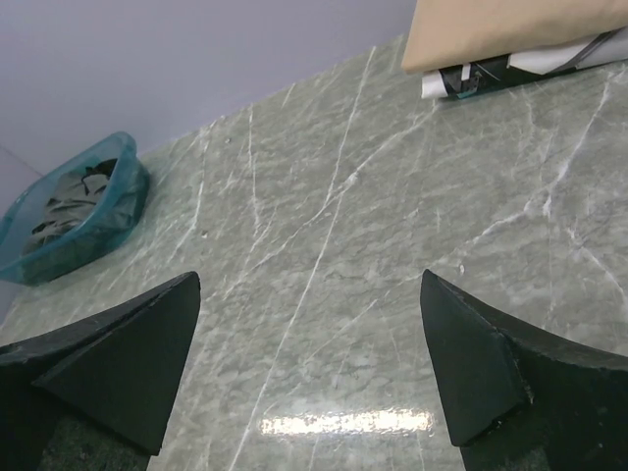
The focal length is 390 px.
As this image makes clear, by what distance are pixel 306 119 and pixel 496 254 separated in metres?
0.366

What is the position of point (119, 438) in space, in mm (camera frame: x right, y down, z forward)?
(-49, 49, 91)

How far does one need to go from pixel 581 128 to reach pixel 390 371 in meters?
0.290

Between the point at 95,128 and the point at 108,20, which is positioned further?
the point at 95,128

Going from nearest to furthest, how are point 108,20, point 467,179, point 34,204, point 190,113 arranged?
point 467,179, point 108,20, point 190,113, point 34,204

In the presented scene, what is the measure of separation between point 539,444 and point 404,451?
10.08 inches

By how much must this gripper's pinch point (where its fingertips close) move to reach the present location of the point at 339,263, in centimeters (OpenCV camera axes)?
(2.3, 1.3, 26.6)

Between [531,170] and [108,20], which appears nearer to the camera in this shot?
[531,170]

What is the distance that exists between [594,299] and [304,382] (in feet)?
0.816

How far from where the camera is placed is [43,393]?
6.7cm

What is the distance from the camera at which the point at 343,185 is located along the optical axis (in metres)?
0.475

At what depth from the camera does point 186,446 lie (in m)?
0.384

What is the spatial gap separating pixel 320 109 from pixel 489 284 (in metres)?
0.380

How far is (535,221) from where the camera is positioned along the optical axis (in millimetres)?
336

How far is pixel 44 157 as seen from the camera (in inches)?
33.91

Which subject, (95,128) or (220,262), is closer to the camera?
(220,262)

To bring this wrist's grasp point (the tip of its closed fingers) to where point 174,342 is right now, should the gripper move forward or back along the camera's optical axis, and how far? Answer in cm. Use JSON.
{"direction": "back", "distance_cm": 2.6}

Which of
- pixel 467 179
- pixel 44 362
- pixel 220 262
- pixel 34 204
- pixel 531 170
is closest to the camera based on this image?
pixel 44 362

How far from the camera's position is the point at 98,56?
65.1 centimetres

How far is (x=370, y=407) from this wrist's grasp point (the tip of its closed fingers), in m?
0.217

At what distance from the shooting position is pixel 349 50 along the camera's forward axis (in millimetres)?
621

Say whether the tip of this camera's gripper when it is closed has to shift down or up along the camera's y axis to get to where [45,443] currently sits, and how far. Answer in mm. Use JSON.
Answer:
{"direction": "down", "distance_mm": 19}

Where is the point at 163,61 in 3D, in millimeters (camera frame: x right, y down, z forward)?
(-271, -294, 651)

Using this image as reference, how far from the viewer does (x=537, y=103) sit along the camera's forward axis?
1.318 ft

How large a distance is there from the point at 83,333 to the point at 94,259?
0.692 metres

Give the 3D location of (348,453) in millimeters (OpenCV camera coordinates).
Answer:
(21, 177, 309)

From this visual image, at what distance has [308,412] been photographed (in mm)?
343
